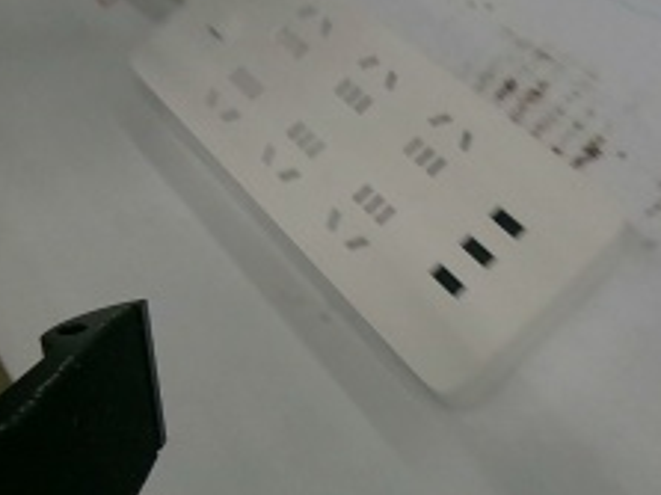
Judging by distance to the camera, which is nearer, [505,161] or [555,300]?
[555,300]

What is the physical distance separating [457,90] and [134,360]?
0.585 ft

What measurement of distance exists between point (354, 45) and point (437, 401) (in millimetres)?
144

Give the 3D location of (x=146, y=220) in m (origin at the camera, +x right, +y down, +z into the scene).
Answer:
(-0.082, -0.012, 0.302)

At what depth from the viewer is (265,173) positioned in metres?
0.256

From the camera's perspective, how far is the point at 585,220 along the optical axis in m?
0.200

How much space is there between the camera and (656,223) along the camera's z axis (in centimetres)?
22.5

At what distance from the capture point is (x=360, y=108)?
25.3cm

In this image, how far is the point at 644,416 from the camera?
202 millimetres

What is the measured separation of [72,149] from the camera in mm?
334

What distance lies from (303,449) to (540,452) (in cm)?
8.6

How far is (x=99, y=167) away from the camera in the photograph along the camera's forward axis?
0.323 metres

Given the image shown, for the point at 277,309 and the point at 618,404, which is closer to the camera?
the point at 618,404

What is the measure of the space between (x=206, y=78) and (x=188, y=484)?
16.5cm

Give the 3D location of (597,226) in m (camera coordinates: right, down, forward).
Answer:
(0.085, -0.007, 0.198)

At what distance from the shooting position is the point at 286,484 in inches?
9.23

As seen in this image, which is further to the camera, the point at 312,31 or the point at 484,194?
the point at 312,31

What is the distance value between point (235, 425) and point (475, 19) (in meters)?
0.201

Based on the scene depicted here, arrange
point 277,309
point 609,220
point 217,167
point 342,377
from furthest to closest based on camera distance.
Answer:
1. point 217,167
2. point 277,309
3. point 342,377
4. point 609,220

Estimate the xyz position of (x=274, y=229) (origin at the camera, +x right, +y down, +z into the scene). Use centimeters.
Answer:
(-2.3, -0.7, 27.8)

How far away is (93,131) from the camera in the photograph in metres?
0.334

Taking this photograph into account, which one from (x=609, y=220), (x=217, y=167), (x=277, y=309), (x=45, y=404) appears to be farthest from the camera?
(x=217, y=167)

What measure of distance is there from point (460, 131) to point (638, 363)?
10.2 cm
